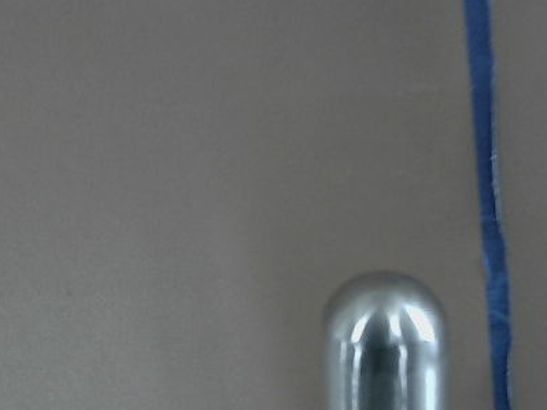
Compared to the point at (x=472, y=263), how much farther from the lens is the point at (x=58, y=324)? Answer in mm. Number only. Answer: 55
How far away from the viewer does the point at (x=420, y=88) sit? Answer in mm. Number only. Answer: 247
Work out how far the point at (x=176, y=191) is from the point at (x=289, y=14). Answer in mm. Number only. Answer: 89
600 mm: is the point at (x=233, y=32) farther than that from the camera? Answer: No
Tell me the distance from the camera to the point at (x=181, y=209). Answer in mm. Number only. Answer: 284
